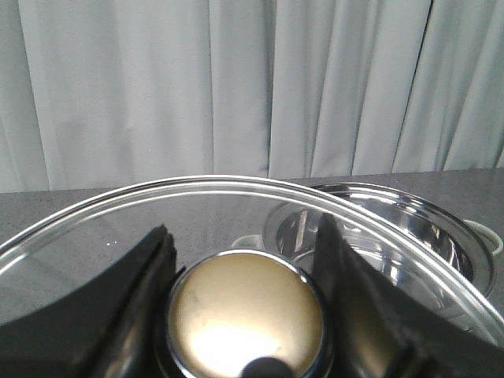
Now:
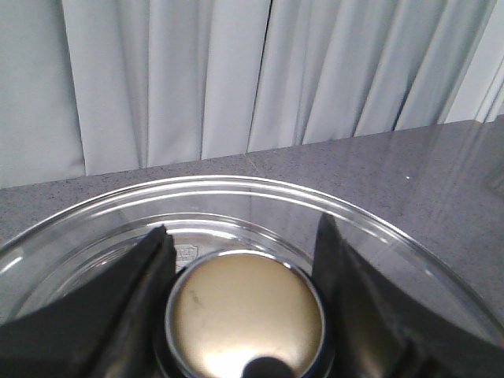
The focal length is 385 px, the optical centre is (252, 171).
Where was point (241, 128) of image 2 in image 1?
[387, 152]
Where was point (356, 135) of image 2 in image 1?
[498, 166]
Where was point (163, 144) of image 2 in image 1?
[324, 160]
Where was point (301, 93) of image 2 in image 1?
[443, 125]
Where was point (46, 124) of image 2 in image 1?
[250, 138]
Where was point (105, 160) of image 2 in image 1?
[282, 167]
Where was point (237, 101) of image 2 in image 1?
[386, 129]
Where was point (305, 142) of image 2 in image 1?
[445, 170]
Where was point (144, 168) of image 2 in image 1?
[308, 177]
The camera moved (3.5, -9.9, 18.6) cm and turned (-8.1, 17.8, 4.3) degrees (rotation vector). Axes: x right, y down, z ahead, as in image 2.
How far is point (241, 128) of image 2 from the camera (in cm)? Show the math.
In image 1: (387, 152)
Lens distortion: small
With the camera's turn undone = (387, 152) rotated by (8.1, -17.8, -4.3) degrees = (260, 94)
Disparity in y = 94 - 128 = -34 px
Pixels from centre = 94 - 171 = -77 px
Depth = (focal length × move down - pixels from centre × move ahead) / disparity = (385 × (-9.9) - (-77) × 18.6) / (-34) = (-3811.5 - (-1432.2)) / (-34) = -2379.3 / (-34) = 70.0 cm
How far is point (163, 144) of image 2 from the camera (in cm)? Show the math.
In image 1: (324, 160)
Lens distortion: small
With the camera's turn undone = (324, 160) rotated by (8.1, -17.8, -4.3) degrees = (200, 104)
Disparity in y = 104 - 144 = -40 px
Pixels from centre = 104 - 171 = -67 px
Depth = (focal length × move down - pixels from centre × move ahead) / disparity = (385 × (-9.9) - (-67) × 18.6) / (-40) = (-3811.5 - (-1246.2)) / (-40) = -2565.3 / (-40) = 64.1 cm
